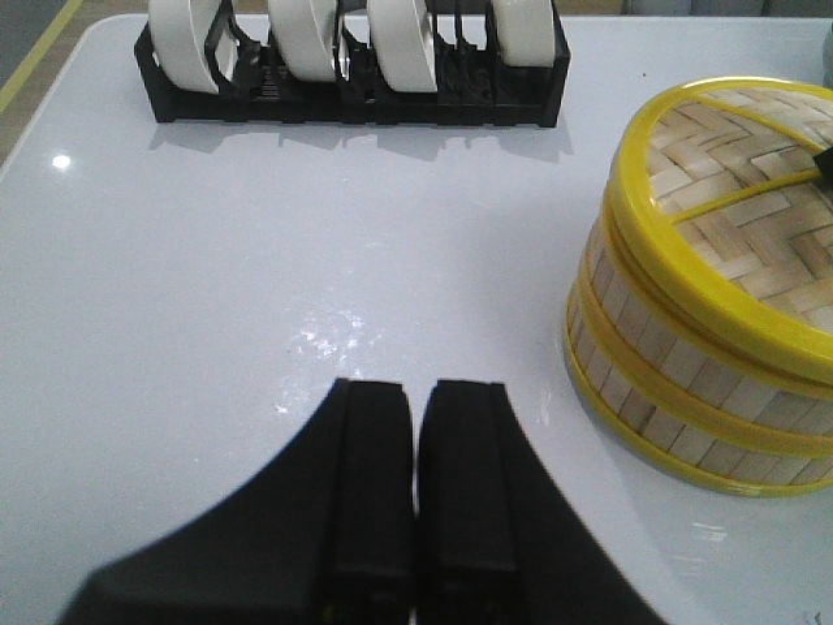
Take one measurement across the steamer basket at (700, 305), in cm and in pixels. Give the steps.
Real size ~ 25.1 cm
Opposite edges: (699, 82), (699, 482)
Apparent size = 482 - 82 = 400 px
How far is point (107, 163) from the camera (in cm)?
59.8
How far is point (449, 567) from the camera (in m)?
0.07
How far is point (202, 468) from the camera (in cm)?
40.1
